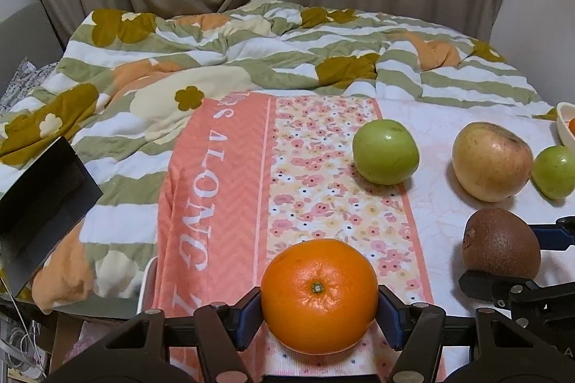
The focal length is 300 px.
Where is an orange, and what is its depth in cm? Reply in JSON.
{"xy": [320, 286], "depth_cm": 12.6}
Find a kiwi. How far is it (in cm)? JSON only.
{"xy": [498, 245], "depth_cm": 16.1}
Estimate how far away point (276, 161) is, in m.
0.25
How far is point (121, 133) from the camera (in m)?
0.52
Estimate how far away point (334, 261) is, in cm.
13.2
